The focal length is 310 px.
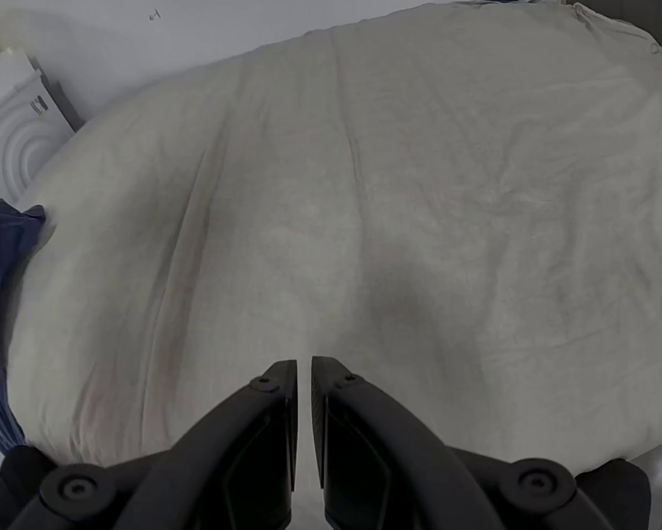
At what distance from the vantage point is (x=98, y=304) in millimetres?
314

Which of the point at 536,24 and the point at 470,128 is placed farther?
the point at 536,24

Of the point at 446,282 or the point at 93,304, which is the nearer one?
the point at 446,282

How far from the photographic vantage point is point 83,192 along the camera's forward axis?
496 mm

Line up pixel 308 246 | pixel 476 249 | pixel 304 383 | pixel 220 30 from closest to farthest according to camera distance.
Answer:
pixel 304 383
pixel 476 249
pixel 308 246
pixel 220 30

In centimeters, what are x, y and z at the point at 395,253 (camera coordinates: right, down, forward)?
(5.7, -0.9, 27.4)

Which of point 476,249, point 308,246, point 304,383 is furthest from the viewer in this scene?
point 308,246

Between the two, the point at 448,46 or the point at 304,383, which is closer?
the point at 304,383

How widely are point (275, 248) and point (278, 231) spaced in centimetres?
2.2

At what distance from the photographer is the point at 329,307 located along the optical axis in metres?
0.259

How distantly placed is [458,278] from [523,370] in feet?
0.305

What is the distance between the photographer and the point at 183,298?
294mm

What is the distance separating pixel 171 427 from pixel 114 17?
4.580ft

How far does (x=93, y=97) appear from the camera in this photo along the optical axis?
0.996 metres

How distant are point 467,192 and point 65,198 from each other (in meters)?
0.767

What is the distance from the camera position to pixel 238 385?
0.769 feet

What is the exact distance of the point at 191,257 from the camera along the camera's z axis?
1.060ft

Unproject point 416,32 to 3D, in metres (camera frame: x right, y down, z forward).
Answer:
(0.226, -0.563, 0.604)

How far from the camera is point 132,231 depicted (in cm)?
37.5

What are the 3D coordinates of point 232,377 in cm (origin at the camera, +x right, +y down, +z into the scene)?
(-8.0, 9.4, 24.0)

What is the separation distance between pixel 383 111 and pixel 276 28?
826 millimetres

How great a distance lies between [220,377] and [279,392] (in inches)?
7.22

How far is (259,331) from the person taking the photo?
25.9 cm
